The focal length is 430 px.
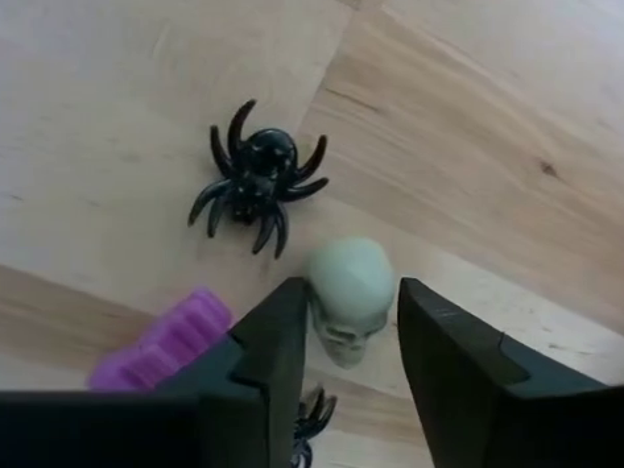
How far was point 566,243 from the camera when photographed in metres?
0.124

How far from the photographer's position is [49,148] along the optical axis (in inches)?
3.57

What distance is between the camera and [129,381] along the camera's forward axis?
92 millimetres

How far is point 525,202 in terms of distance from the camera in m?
0.118

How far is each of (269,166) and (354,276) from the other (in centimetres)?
3.2

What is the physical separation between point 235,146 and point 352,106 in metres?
0.030

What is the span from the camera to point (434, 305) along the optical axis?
3.53 inches

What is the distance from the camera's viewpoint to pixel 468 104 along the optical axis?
0.354 feet

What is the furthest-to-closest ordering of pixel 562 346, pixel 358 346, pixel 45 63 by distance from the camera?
pixel 562 346
pixel 358 346
pixel 45 63

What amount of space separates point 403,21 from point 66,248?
0.093m

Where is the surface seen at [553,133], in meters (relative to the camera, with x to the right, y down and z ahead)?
(0.066, -0.027, 0.115)

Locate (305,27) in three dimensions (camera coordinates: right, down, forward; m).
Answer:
(-0.001, -0.046, 0.096)

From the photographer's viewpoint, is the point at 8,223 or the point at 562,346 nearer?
the point at 8,223

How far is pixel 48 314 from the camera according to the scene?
0.322 feet

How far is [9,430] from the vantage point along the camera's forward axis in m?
0.036

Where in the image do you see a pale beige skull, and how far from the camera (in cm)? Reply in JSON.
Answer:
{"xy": [348, 298], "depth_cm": 10.1}

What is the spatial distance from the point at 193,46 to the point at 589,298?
5.17 inches

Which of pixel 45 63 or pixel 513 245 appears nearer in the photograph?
pixel 45 63

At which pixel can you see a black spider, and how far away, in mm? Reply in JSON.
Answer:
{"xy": [259, 174], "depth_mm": 98}
